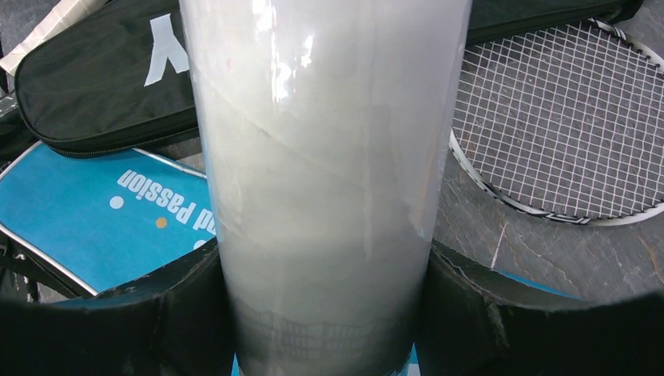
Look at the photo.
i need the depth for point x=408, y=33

approximately 6.1 cm

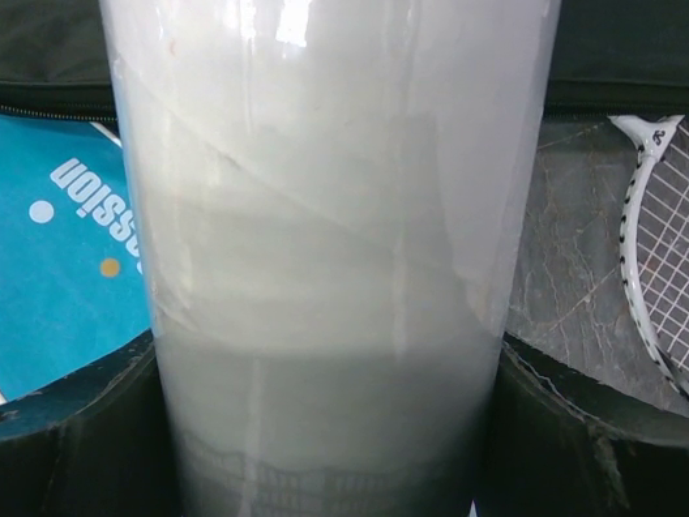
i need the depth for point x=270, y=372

approximately 7.8 cm

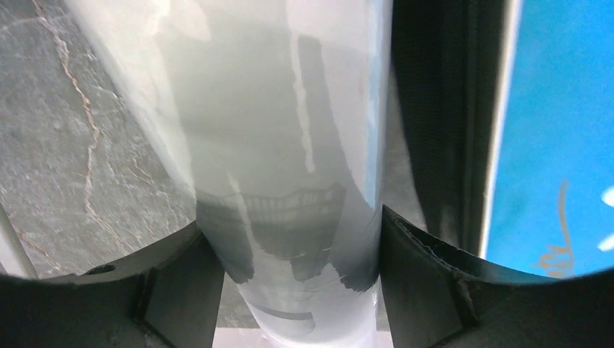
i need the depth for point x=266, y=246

approximately 9.5 cm

